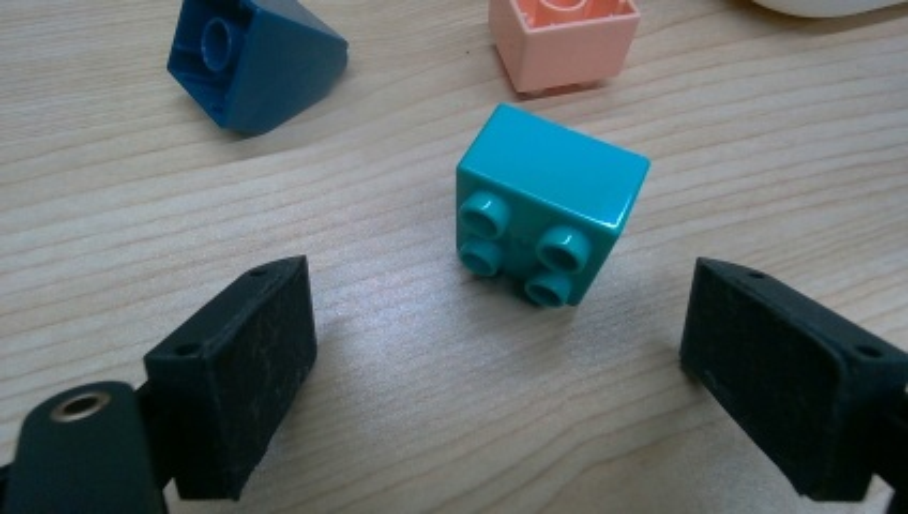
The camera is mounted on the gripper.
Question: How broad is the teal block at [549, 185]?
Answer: Roughly 3.1 centimetres.

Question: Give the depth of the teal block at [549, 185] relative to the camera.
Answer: Roughly 8.4 centimetres.

